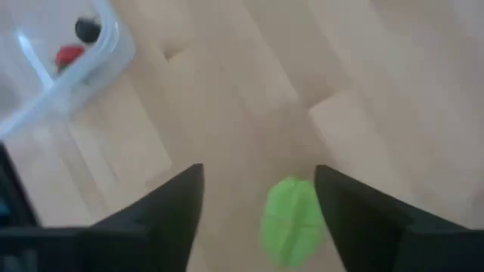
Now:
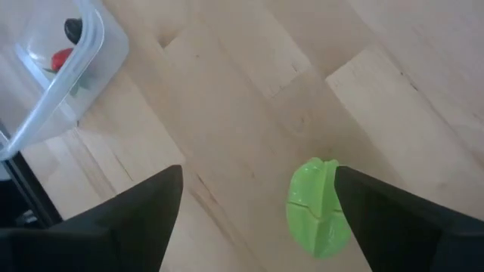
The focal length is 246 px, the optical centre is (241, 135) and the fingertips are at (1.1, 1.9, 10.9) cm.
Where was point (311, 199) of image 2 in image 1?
[284, 213]
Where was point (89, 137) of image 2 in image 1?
[78, 131]
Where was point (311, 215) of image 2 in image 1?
[283, 227]
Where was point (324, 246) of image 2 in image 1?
[291, 257]
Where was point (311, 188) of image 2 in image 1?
[286, 203]
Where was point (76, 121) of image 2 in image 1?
[69, 114]
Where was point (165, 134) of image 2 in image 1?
[156, 137]
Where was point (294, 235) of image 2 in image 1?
[266, 243]
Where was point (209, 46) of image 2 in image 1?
[209, 64]
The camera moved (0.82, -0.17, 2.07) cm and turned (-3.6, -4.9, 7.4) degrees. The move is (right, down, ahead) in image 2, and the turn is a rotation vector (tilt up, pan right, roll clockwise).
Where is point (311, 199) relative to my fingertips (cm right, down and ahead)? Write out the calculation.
Match in image 1: (284, 213)
Lens distortion: small
Without the rotation = (284, 213) rotated by (3.6, 4.9, -7.4) degrees = (314, 190)
Disparity in y = 190 - 199 = -9 px, too small to triangulate
Depth by eye: about 17.0 cm
Right of the camera = (x - centre x) * depth / focal length = (311 - 241) * 17.0 / 246 = 4.8 cm
Down from the camera = (y - centre y) * depth / focal length = (199 - 135) * 17.0 / 246 = 4.4 cm
Offset = (right, down, depth) - fingertips = (4.8, 4.4, 17.0) - (1.1, 1.9, 10.9) = (3.7, 2.5, 6.1) cm
Is that point where the fingertips would close? no
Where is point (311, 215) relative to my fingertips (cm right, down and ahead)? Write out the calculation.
Match in image 1: (283, 227)
Lens distortion: small
Without the rotation = (283, 227) rotated by (3.6, 4.9, -7.4) degrees = (314, 204)
Disparity in y = 204 - 215 = -11 px
Pixels from centre = 204 - 135 = 69 px
Depth = (focal length * move down - pixels from centre * move ahead) / disparity = (246 * (-0.17) - 69 * 2.07) / (-11) = (-41.82 - 142.83) / (-11) = -184.65 / (-11) = 16.8 cm
Right of the camera = (x - centre x) * depth / focal length = (311 - 241) * 16.8 / 246 = 4.8 cm
Down from the camera = (y - centre y) * depth / focal length = (215 - 135) * 16.8 / 246 = 5.5 cm
Offset = (right, down, depth) - fingertips = (4.8, 5.5, 16.8) - (1.1, 1.9, 10.9) = (3.7, 3.6, 5.9) cm
Is that point where the fingertips would close? no
